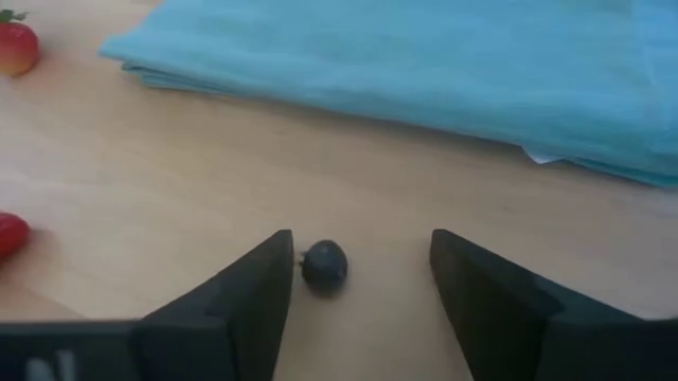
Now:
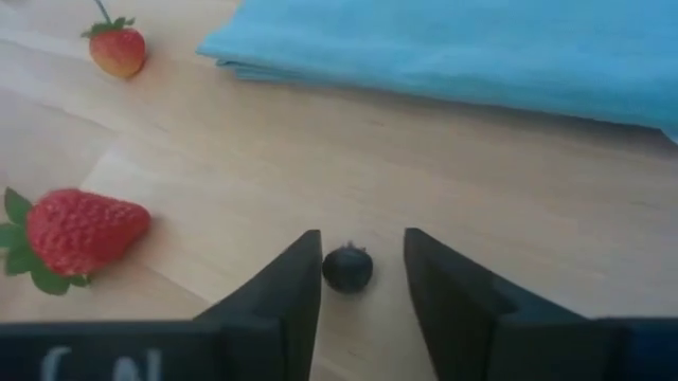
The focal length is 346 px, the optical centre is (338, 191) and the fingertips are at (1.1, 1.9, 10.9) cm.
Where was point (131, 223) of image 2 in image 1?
[4, 234]
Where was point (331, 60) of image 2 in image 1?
[242, 71]
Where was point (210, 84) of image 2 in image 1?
[112, 89]
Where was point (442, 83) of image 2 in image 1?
[346, 98]
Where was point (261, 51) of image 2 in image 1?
[171, 58]
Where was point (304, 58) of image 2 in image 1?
[216, 68]
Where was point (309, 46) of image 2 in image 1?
[221, 56]
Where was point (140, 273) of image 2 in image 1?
[12, 293]
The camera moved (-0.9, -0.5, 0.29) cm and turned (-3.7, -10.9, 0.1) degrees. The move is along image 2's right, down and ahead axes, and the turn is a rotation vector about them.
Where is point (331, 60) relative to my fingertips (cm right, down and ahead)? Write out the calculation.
Same point in image 1: (242, 71)
Lens distortion: small
With the camera's turn undone = (242, 71) rotated by (3.7, 10.9, -0.1) degrees = (308, 50)
Disparity in x = 308 - 331 = -23 px
Pixels from centre = 308 - 338 = -30 px
Depth = (focal length * move right - pixels from centre * move ahead) / disparity = (346 * (-0.9) - (-30) * 0.29) / (-23) = (-311.4 - (-8.7)) / (-23) = -302.7 / (-23) = 13.2 cm
Right of the camera = (x - centre x) * depth / focal length = (331 - 338) * 13.2 / 346 = -0.3 cm
Down from the camera = (y - centre y) * depth / focal length = (60 - 191) * 13.2 / 346 = -5.0 cm
From the fingertips = (right, down, depth) - fingertips = (-0.3, -5.0, 13.2) - (1.1, 1.9, 10.9) = (-1.4, -6.9, 2.3) cm
Would the fingertips close on that exact spot? no
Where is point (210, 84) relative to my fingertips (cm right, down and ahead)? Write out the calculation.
Same point in image 1: (112, 89)
Lens distortion: small, but the parallax is too slight for a reliable depth
Depth ~ 16.6 cm
Right of the camera = (x - centre x) * depth / focal length = (210 - 338) * 16.6 / 346 = -6.1 cm
Down from the camera = (y - centre y) * depth / focal length = (84 - 191) * 16.6 / 346 = -5.1 cm
From the fingertips = (right, down, depth) - fingertips = (-6.1, -5.1, 16.6) - (1.1, 1.9, 10.9) = (-7.2, -7.0, 5.7) cm
Would the fingertips close on that exact spot? no
